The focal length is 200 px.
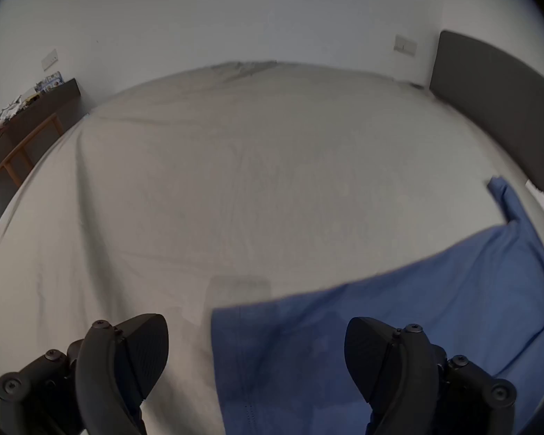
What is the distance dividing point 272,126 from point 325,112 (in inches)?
3.99

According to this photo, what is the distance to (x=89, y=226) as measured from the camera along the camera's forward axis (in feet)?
0.505

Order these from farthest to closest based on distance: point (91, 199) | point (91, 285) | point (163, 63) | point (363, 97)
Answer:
point (163, 63) → point (363, 97) → point (91, 199) → point (91, 285)

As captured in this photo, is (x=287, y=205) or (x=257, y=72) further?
(x=257, y=72)

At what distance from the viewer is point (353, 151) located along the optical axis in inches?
8.57

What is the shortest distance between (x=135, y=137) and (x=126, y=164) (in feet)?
0.306

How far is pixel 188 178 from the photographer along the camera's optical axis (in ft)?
0.621

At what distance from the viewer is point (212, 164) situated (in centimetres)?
20.1

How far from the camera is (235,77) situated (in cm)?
45.5

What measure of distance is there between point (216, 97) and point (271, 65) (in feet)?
1.179

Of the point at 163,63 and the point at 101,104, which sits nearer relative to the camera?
the point at 101,104

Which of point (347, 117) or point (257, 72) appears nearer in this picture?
point (347, 117)

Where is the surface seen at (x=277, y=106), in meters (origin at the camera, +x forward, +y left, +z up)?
(0.297, -0.011, 0.185)

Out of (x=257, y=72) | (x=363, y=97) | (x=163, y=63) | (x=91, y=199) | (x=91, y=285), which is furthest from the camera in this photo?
(x=163, y=63)

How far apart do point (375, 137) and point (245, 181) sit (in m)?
0.195

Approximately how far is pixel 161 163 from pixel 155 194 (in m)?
0.056

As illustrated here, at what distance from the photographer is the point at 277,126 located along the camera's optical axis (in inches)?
9.79

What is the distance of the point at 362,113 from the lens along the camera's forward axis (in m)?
0.286

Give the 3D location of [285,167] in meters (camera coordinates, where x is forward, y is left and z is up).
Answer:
(0.197, -0.014, 0.051)

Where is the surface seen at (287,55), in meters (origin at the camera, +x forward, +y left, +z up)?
(0.786, -0.096, 0.824)

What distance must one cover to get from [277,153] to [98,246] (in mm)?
210

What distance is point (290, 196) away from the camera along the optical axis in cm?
17.9

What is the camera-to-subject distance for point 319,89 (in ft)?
1.184
